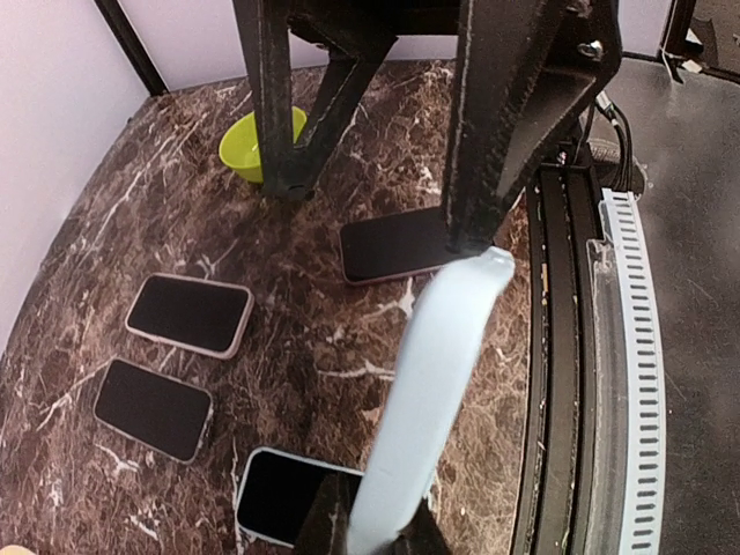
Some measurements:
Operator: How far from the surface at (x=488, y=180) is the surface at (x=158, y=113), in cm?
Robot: 75.6
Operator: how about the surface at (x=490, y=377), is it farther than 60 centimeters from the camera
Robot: No.
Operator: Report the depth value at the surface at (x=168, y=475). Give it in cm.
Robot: 31.1
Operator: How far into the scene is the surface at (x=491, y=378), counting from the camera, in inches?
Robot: 12.0
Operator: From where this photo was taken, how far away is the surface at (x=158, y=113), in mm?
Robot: 641
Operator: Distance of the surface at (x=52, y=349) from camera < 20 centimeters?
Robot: No.
